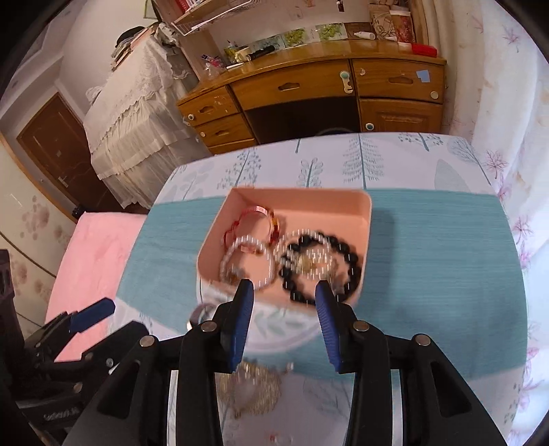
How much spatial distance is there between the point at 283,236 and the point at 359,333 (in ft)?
0.760

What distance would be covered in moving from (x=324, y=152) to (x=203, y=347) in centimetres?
39.6

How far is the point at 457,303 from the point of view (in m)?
0.178

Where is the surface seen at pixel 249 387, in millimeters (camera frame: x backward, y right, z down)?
(-179, -34, 160)

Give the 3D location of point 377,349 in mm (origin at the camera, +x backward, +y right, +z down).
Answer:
(-63, 35, 41)

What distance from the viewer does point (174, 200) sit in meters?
0.466

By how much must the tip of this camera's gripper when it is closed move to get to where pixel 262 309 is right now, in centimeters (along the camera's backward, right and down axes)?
(-11.7, -2.5, 5.4)

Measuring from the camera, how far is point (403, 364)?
0.063m

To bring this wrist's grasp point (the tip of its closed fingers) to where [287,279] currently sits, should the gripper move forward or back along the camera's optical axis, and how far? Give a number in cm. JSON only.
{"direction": "forward", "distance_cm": 12.5}

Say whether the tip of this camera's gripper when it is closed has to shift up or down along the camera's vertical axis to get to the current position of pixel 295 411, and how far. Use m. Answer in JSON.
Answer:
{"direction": "down", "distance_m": 0.137}

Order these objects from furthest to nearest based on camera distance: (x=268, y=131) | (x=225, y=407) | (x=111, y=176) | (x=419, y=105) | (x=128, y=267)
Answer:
(x=111, y=176)
(x=268, y=131)
(x=419, y=105)
(x=128, y=267)
(x=225, y=407)

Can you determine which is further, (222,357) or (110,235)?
(110,235)

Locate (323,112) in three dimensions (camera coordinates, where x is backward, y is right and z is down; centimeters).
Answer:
(-92.4, 21.0, -62.0)

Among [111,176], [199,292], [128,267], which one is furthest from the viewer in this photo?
[111,176]

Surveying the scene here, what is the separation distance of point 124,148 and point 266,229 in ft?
6.227

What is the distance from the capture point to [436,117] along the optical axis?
0.669 meters

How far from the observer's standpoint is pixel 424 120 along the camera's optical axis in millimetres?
716

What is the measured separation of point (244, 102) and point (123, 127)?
3.841ft

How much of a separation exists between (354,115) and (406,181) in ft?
2.592

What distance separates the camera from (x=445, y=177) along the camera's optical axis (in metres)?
0.271

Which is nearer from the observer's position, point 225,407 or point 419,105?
point 225,407

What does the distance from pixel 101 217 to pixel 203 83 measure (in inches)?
44.37

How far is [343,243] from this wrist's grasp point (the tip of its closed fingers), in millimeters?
150

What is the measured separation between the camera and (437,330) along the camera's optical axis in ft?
0.568

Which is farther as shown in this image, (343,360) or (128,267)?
(128,267)

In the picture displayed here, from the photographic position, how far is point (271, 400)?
6.53 inches

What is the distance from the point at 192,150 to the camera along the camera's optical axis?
1387 mm
